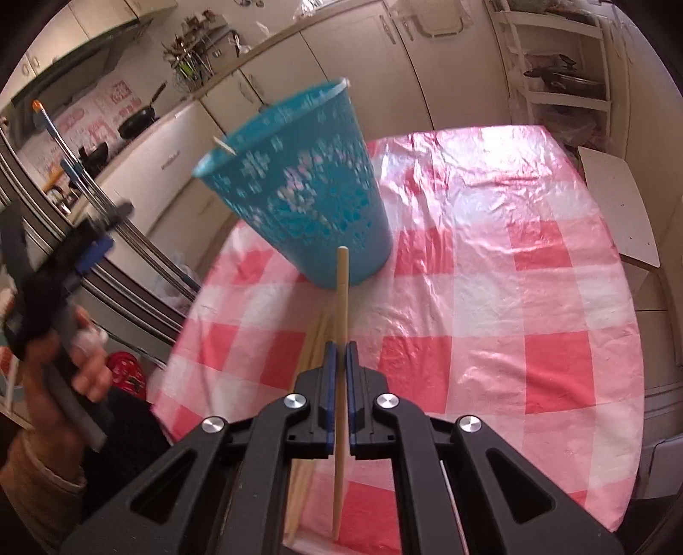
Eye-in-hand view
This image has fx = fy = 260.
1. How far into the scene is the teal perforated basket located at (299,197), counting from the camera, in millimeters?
Approximately 159 mm.
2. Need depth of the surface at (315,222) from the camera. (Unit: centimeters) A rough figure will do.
Approximately 18 cm.
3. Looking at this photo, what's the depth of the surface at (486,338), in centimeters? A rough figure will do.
Approximately 16 cm.
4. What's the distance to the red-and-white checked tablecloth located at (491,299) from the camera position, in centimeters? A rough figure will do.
Approximately 18 cm.
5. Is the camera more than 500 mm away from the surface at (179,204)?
Yes.
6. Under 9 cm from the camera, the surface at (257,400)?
No.
